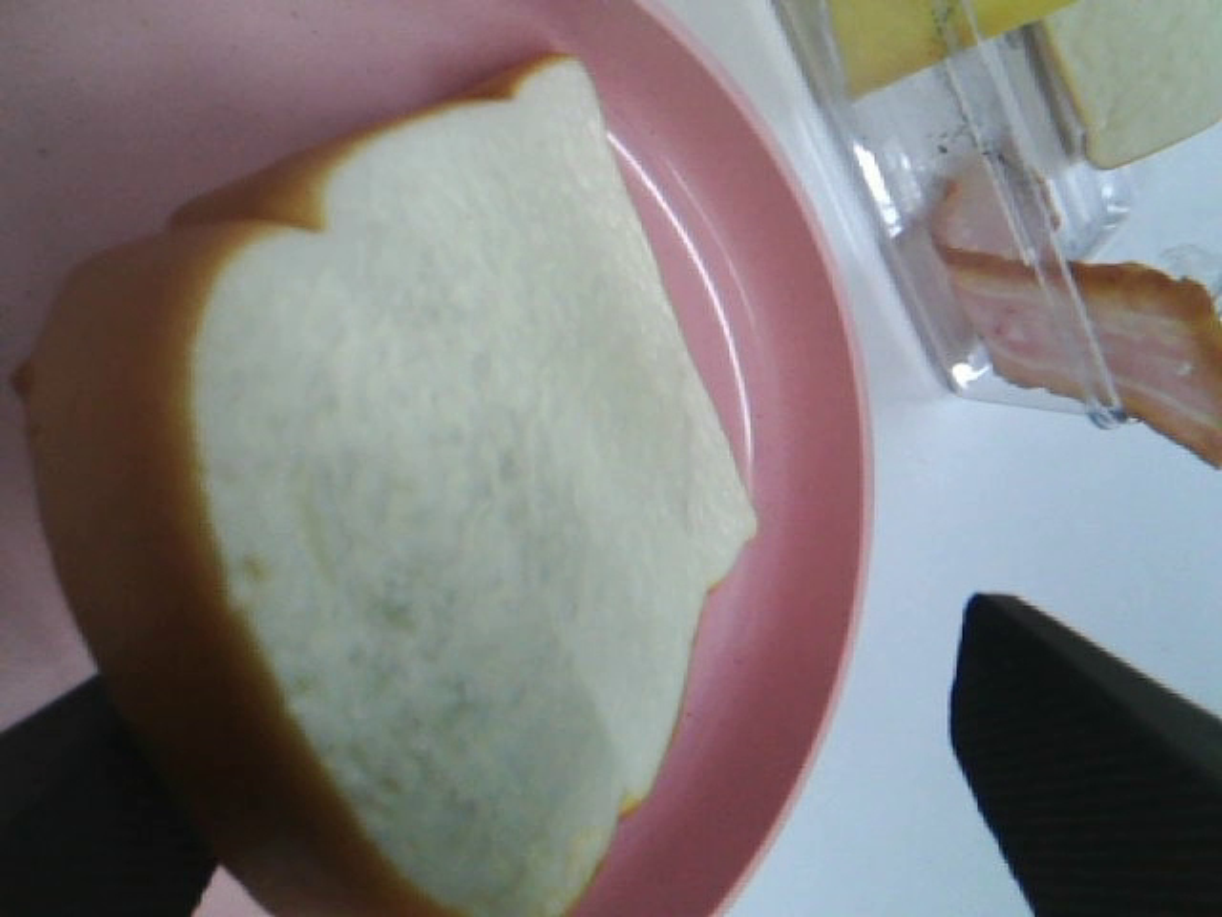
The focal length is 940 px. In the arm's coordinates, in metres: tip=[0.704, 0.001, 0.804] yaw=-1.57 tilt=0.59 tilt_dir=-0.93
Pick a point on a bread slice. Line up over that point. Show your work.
Bread slice: pixel (1138, 65)
Spot straight below the gripper: (422, 565)
Gap right in the picture ≈ 0.208 m
Gap up in the picture ≈ 0.132 m
Picture right, in the arm's axes = (cos(yaw), sin(yaw)) = (cos(-1.57), sin(-1.57)) = (0.001, -1.000)
Picture up, in the arm's axes = (-sin(yaw), cos(yaw)) = (1.000, 0.001)
Move = gap right × picture right + gap up × picture up = 0.208 × (0.001, -1.000) + 0.132 × (1.000, 0.001) = (0.132, -0.208) m
Goal = tip + move = (0.704, 0.001) + (0.132, -0.208) = (0.836, -0.207) m
Distance to move = √(0.132² + (-0.208)²) = 0.246 m
Lined up before the move (within 0.02 m)? 0.246 ≥ 0.02, so no
